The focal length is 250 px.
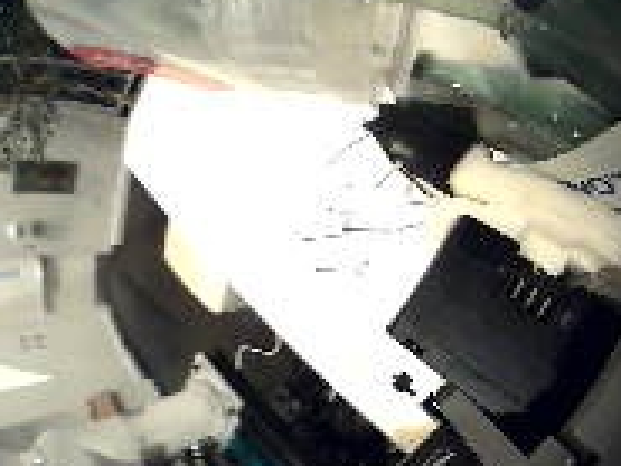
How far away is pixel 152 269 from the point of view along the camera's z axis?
2130 millimetres

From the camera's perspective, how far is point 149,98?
87.3cm

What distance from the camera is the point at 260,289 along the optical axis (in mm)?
423

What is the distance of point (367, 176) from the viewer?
321 millimetres

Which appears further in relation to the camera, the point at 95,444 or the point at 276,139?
the point at 276,139

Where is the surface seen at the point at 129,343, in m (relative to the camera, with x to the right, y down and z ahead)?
(-2.263, 1.258, 2.535)

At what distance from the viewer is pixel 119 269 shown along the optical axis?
2.742 metres

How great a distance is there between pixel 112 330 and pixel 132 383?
42.88 inches

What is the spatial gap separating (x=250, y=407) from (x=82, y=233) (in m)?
3.429

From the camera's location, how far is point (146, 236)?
89.11 inches

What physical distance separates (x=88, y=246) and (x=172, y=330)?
1.939 m

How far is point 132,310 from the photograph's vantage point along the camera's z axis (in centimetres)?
243.4

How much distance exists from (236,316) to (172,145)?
1066 millimetres

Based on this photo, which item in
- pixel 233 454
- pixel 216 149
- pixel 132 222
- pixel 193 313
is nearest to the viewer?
pixel 233 454

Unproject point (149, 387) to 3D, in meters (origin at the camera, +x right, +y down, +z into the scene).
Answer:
(-1.804, 1.607, 2.169)

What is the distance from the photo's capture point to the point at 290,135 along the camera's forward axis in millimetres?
418

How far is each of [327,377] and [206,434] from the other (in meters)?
0.246

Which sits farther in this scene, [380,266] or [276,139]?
[276,139]

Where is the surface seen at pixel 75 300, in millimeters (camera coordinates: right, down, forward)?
(-3384, 766, 2746)

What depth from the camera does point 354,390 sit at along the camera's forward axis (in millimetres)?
310

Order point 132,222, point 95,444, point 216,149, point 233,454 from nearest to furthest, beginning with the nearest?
1. point 95,444
2. point 233,454
3. point 216,149
4. point 132,222

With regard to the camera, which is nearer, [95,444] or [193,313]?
[95,444]

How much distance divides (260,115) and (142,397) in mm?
2983
